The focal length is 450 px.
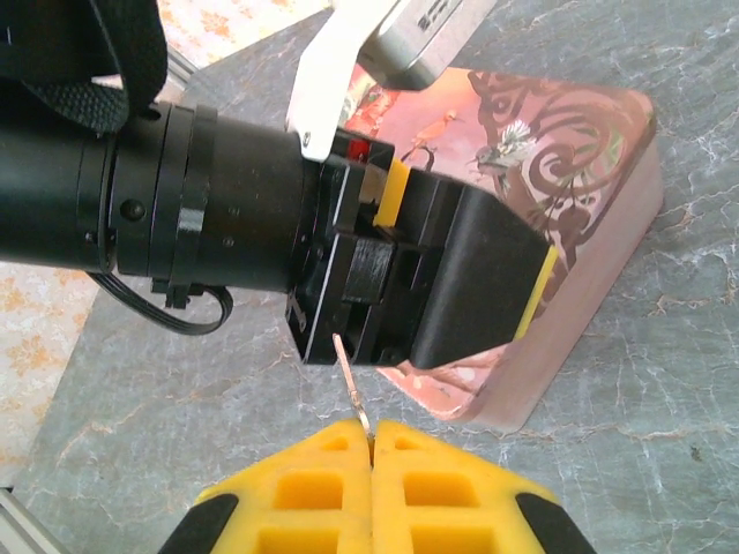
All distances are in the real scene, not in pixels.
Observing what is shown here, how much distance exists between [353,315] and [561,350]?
160 millimetres

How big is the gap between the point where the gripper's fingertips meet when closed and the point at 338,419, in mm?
260

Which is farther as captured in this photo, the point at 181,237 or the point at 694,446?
the point at 694,446

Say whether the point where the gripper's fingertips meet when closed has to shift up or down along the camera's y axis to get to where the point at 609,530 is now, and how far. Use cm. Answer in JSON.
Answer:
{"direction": "down", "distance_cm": 9.2}

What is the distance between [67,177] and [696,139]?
0.314m

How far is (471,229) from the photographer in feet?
0.427

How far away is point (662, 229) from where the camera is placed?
258 mm

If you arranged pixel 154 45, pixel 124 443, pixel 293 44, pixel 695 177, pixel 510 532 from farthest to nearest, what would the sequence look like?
pixel 293 44
pixel 124 443
pixel 695 177
pixel 154 45
pixel 510 532

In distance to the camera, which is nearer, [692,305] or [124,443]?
[692,305]

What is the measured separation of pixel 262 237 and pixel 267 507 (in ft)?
0.276

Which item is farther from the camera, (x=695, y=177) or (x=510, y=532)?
(x=695, y=177)

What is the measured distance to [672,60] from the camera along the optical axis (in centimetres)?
29.2

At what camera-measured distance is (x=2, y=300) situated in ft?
2.079

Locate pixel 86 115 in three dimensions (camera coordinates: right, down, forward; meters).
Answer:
(-0.072, -0.039, 0.112)

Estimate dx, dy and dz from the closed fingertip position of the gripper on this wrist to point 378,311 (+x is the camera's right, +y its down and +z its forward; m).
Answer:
(0.001, -0.024, 0.038)

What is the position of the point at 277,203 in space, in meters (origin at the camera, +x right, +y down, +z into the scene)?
(-0.028, -0.020, 0.131)

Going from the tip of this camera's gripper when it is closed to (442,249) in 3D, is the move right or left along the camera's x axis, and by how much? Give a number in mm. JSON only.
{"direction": "right", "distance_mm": 20}

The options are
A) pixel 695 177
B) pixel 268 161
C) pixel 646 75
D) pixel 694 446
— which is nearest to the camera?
pixel 268 161

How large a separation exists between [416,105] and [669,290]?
0.600ft

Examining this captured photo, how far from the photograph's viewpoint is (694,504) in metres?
0.206

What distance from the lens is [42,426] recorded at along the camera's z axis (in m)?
0.622

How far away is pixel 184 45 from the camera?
782 millimetres

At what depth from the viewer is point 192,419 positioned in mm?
438

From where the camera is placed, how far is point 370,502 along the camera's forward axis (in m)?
0.062

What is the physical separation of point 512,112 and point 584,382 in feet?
0.506

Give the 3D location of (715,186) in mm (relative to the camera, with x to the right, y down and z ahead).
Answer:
(191, -49, 250)

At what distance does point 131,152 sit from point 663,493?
0.861 feet
